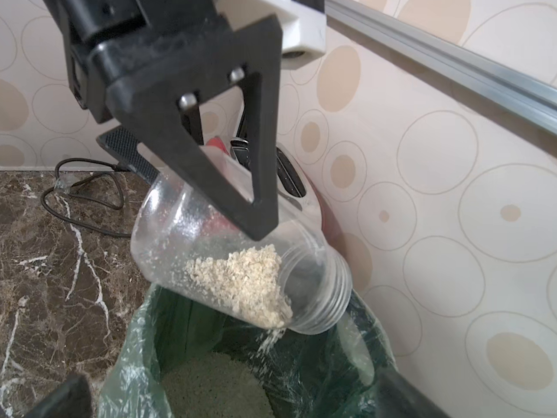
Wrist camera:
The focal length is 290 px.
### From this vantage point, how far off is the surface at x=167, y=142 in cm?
9.3 centimeters.

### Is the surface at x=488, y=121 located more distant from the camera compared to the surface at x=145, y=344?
Yes.

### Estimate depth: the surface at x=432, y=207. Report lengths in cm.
44.8 centimeters.

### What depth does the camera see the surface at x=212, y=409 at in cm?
34.3 centimeters.

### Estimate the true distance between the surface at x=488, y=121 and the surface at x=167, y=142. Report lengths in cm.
41.4 centimeters.

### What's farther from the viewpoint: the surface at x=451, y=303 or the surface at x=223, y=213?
The surface at x=451, y=303.

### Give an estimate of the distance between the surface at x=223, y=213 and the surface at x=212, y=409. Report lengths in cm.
32.6 centimeters.

